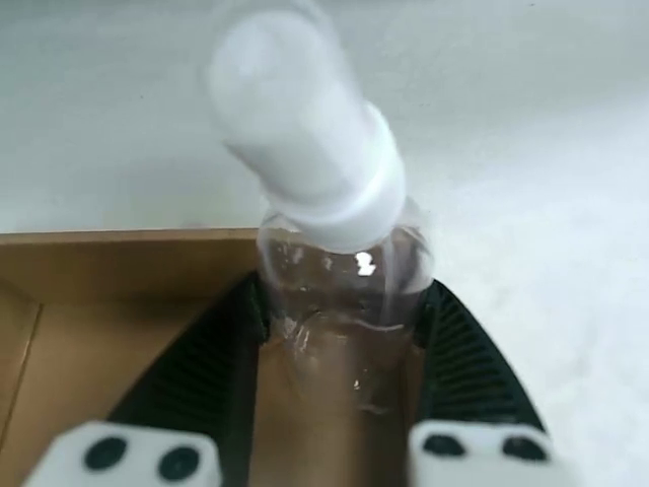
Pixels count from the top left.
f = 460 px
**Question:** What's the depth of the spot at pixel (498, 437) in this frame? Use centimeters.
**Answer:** 7.7 cm

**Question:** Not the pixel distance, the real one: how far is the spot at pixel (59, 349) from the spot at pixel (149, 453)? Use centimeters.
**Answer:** 13.5 cm

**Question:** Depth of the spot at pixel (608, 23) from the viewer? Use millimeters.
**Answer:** 241 mm

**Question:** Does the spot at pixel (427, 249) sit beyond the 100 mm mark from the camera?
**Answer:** Yes

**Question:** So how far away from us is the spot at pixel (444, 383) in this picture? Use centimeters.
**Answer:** 9.4 cm

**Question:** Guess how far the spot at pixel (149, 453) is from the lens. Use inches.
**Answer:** 2.8 in

